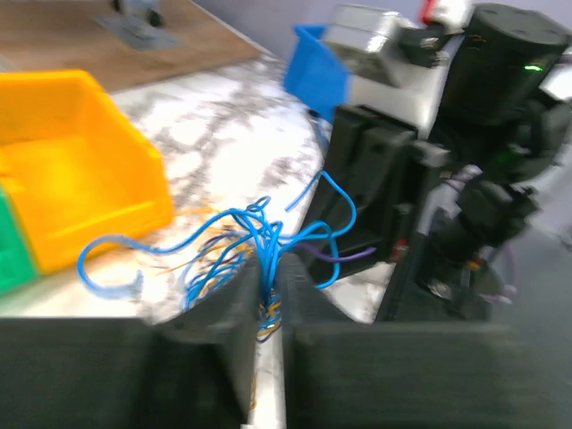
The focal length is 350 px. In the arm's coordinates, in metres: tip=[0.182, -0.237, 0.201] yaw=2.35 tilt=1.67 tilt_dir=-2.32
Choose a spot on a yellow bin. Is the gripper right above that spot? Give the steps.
Yellow bin: at (82, 178)
Spot straight below the gripper: (192, 404)
Gap right in the picture ~ -0.156 m
Gap up in the picture ~ 0.193 m
Picture right, in the arm's axes = (cos(yaw), sin(yaw)) = (cos(2.35), sin(2.35)) = (-0.703, 0.711)
Picture up, in the arm's axes = (-sin(yaw), cos(yaw)) = (-0.711, -0.703)
Move = gap right * picture right + gap up * picture up = -0.156 * (-0.703, 0.711) + 0.193 * (-0.711, -0.703) = (-0.028, -0.247) m
Goal = tip + move = (0.182, -0.237) + (-0.028, -0.247) = (0.154, -0.484) m
Distance to move = sqrt((-0.028)**2 + (-0.247)**2) = 0.249 m
Lined up (within 0.02 m)? 0.249 >= 0.02, so no
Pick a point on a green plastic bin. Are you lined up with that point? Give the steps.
Green plastic bin: at (19, 270)
Spot straight below the gripper: (192, 404)
Gap right in the picture ~ -0.145 m
Gap up in the picture ~ 0.057 m
Picture right, in the arm's axes = (cos(yaw), sin(yaw)) = (cos(2.35), sin(2.35)) = (-0.703, 0.711)
Picture up, in the arm's axes = (-sin(yaw), cos(yaw)) = (-0.711, -0.703)
Move = gap right * picture right + gap up * picture up = -0.145 * (-0.703, 0.711) + 0.057 * (-0.711, -0.703) = (0.061, -0.143) m
Goal = tip + move = (0.182, -0.237) + (0.061, -0.143) = (0.243, -0.380) m
Distance to move = sqrt(0.061**2 + (-0.143)**2) = 0.155 m
Lined up (within 0.02 m)? 0.155 >= 0.02, so no
